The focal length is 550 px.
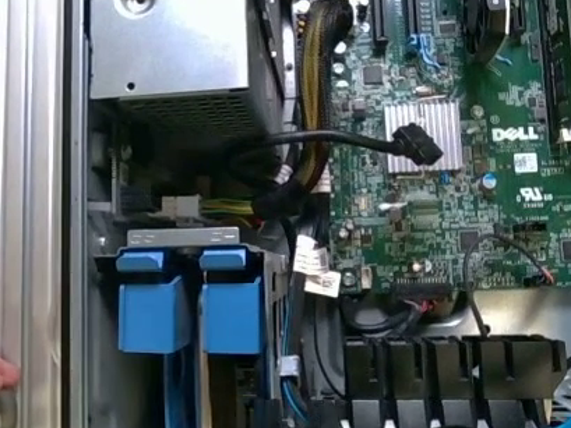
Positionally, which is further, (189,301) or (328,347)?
(328,347)

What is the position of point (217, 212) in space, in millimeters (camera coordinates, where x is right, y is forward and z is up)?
(-35, 277, 1)

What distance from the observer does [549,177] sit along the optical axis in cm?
33.9

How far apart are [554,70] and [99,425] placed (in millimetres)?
312

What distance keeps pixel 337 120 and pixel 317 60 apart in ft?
0.276

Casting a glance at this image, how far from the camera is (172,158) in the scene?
0.281 m

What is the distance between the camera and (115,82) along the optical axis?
8.28 inches

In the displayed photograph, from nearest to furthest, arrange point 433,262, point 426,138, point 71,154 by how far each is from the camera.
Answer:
point 71,154 < point 426,138 < point 433,262

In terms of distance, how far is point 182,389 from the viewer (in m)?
0.232

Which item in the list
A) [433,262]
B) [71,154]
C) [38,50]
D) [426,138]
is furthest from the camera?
[38,50]

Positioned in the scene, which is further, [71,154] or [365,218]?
[365,218]

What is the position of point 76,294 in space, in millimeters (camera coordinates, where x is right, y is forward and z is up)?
(-78, 199, -30)

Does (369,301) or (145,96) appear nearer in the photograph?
(145,96)

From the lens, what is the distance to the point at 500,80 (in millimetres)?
347

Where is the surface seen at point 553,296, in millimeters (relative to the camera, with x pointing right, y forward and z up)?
(165, 347, -51)

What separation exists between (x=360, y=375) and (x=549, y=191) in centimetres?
17.0

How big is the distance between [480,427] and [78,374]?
6.96 inches

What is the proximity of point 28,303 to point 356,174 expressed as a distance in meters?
0.248

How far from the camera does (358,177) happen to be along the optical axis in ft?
1.140

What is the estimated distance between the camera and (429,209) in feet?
1.122

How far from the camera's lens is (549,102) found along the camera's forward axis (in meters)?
0.340

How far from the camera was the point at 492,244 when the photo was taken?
0.338 metres

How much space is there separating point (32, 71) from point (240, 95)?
0.856 feet
